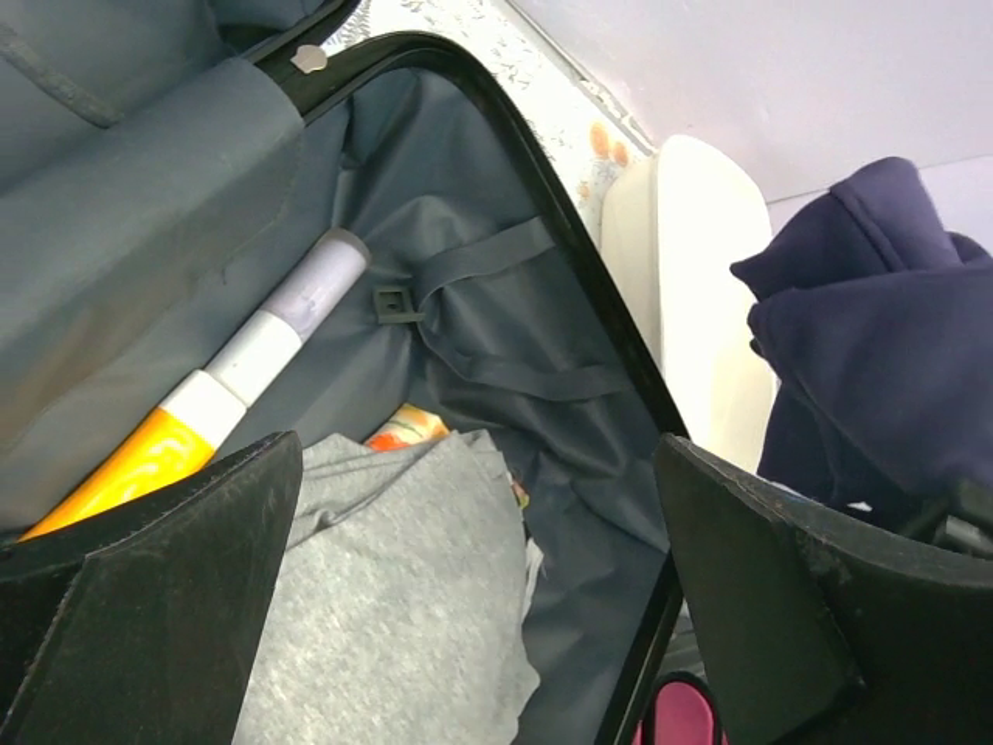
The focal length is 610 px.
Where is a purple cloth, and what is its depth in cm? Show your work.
Location: (871, 318)
Edges: (851, 177), (895, 514)
Apparent span = sqrt((895 - 851)^2 + (514 - 177)^2) = 340 px
Actual span ≈ 16.6 cm
Depth = focal length * actual span / apparent span = 610 * 16.6 / 340 = 29.8 cm
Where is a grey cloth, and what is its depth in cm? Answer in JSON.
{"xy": [391, 643], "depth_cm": 31.7}
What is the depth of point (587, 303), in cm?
40.8
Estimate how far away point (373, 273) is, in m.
0.376
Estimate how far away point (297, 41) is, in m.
0.254
